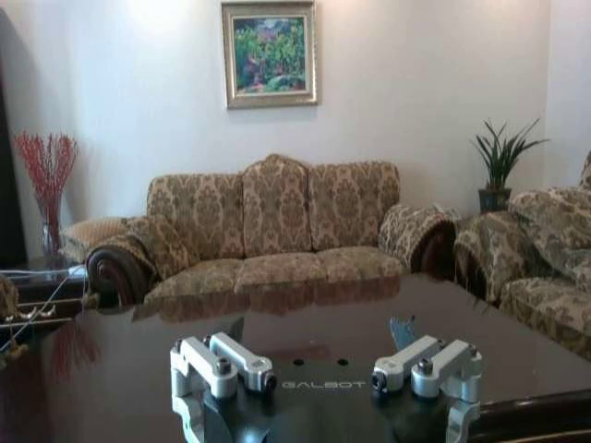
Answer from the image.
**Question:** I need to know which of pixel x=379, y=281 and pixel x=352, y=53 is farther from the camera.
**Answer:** pixel x=352, y=53

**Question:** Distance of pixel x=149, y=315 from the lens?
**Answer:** around 4.3 ft

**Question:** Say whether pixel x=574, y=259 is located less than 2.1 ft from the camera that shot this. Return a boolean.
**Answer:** false

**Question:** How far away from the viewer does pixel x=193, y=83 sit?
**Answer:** around 8.6 ft

